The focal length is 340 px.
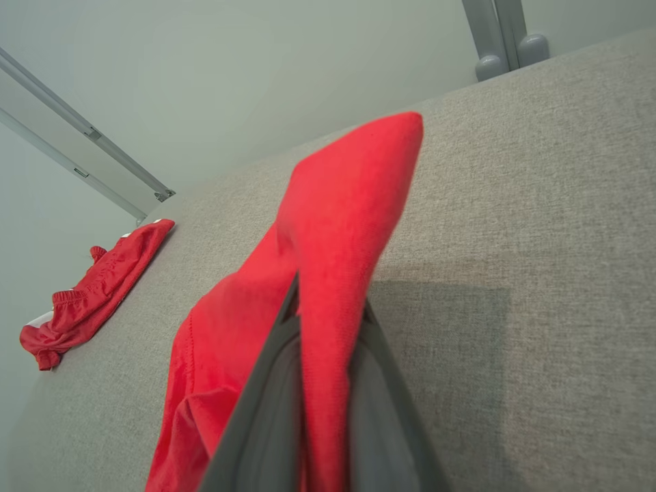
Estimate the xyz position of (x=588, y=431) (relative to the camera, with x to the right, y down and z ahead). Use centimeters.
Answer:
(9.4, 6.7, 12.1)

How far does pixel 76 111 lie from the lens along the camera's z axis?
0.810m

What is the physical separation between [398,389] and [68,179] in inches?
39.81

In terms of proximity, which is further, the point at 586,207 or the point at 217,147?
the point at 217,147

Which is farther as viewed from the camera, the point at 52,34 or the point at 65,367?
the point at 52,34

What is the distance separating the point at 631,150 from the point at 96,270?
526 mm

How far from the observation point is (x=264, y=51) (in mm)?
581

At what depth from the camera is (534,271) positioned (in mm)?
162

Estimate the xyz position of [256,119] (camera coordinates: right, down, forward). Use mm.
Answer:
(-152, -271, 709)

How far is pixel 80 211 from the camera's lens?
0.813m

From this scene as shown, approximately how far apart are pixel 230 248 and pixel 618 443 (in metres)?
0.294

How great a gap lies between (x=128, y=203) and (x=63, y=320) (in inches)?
24.72

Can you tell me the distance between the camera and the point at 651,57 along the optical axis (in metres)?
0.199

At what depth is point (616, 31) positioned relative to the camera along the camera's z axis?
1.459 feet

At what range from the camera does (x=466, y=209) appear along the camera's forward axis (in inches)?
7.98

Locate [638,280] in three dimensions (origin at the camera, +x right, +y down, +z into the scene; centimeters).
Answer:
(12.7, 1.4, 13.8)

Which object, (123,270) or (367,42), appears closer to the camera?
(123,270)

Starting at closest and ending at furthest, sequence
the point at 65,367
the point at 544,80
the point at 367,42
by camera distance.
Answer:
the point at 544,80 < the point at 65,367 < the point at 367,42

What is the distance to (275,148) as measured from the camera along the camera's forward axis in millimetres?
761

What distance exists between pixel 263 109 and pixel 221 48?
0.441 feet

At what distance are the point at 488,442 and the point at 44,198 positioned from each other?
0.982 m

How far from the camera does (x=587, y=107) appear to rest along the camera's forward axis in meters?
0.202

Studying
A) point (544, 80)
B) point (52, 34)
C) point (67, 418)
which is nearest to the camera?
point (544, 80)
